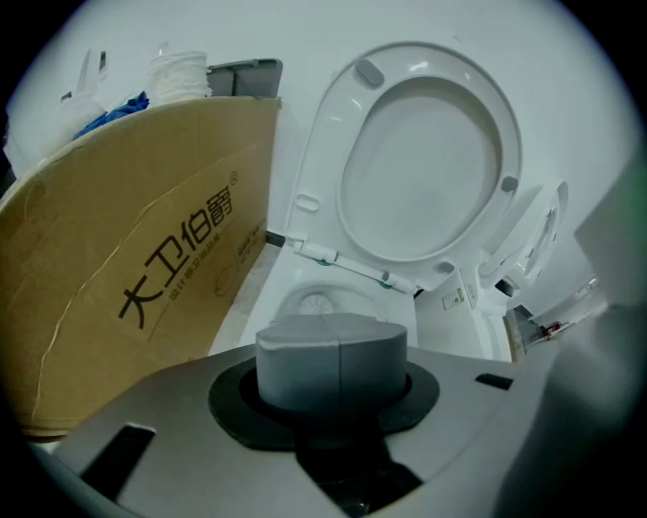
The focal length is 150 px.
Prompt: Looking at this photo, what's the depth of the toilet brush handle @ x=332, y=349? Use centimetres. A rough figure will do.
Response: about 6 cm

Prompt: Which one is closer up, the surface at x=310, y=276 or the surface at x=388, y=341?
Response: the surface at x=388, y=341

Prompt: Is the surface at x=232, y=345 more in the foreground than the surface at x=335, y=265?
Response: no

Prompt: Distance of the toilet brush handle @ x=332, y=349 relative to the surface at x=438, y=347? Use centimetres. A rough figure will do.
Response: about 75 cm

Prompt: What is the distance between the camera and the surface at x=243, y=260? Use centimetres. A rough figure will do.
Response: about 55 cm

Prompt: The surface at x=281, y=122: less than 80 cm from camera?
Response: yes

